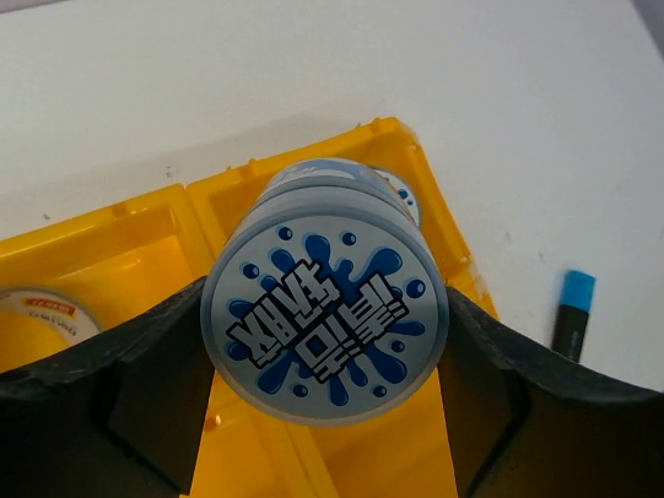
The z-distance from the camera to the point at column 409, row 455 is 34.9 centimeters.
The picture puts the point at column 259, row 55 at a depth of 37.8 centimeters.
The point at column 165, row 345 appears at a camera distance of 10.2 centimeters.
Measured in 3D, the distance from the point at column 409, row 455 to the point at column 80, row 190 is 29.4 centimeters.
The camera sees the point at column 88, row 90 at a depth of 33.8 centimeters.
